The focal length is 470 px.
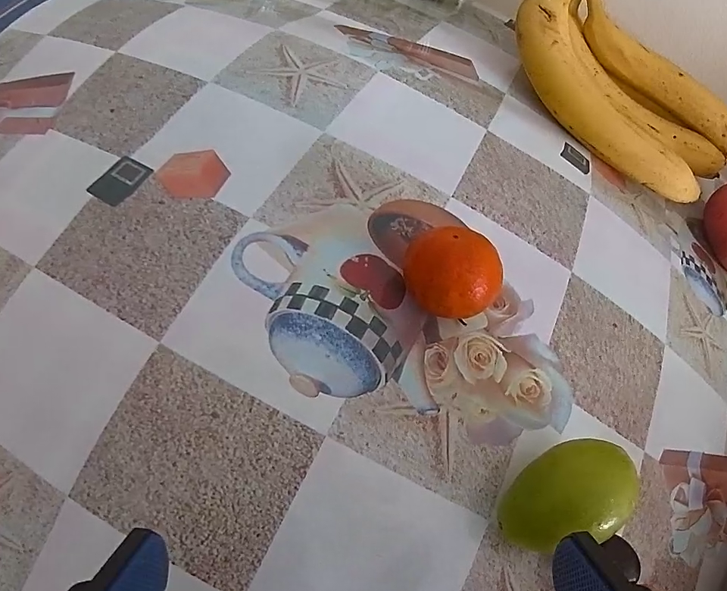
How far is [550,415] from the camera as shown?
0.571 ft

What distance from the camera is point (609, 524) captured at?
12.7cm

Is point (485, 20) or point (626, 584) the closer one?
point (626, 584)

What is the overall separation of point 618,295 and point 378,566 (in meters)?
0.174

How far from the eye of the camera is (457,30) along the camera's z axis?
30.8 cm

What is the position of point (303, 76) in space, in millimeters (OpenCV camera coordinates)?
(-31, -118, 228)

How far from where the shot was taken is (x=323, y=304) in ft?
0.565

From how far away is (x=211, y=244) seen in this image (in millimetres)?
173

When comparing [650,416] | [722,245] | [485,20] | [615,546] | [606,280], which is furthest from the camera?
[485,20]

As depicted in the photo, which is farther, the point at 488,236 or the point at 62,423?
the point at 488,236

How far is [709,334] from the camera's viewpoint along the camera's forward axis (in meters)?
0.226

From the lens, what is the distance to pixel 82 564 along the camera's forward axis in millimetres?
109

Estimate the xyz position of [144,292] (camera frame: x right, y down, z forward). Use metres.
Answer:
(-0.080, -0.004, 0.158)

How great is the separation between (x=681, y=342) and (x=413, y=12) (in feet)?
0.947

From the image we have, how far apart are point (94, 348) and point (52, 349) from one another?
0.056 ft

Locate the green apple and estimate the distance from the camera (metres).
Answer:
(570, 493), 0.129 metres

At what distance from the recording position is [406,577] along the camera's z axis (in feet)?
0.435

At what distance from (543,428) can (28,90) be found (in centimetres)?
31.1
